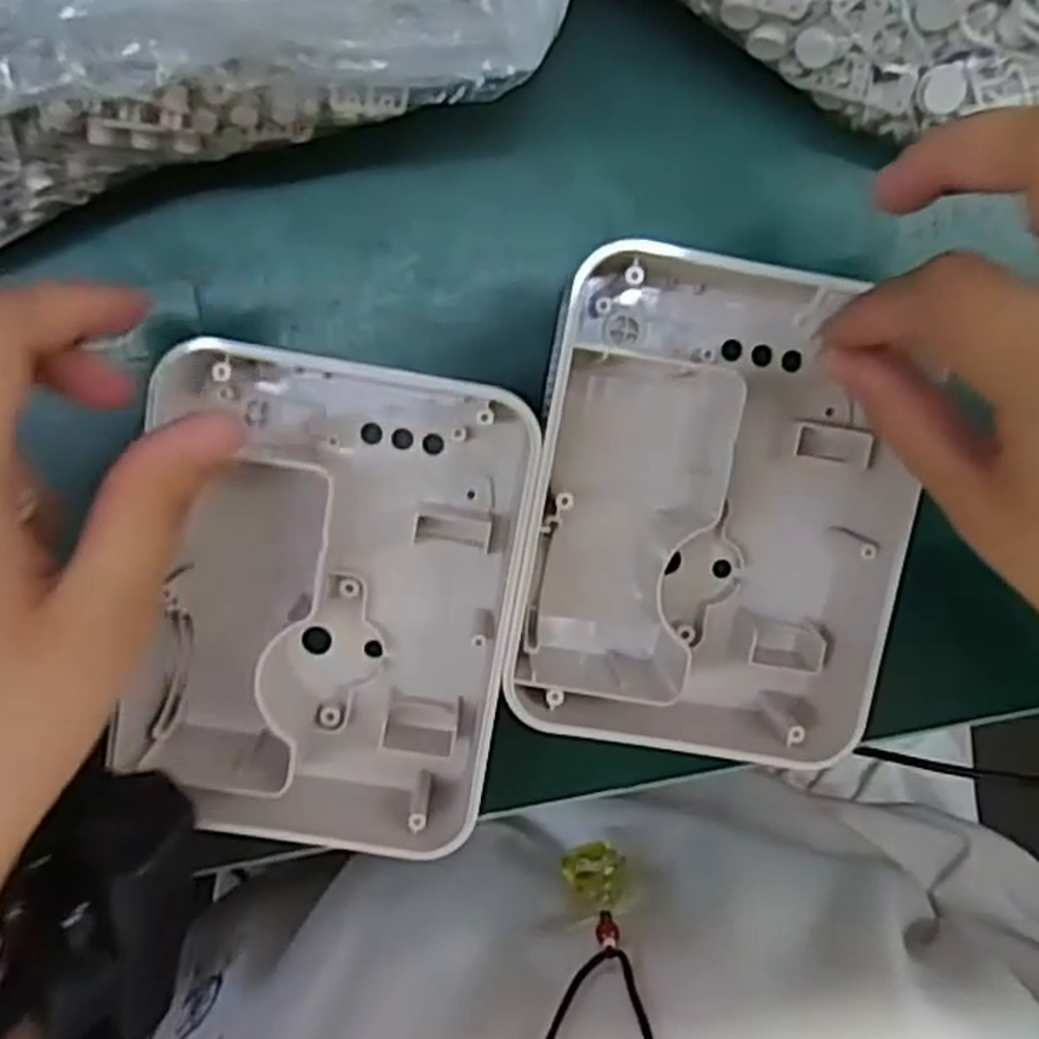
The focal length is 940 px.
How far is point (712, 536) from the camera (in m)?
0.242
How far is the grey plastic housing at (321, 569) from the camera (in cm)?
26.3
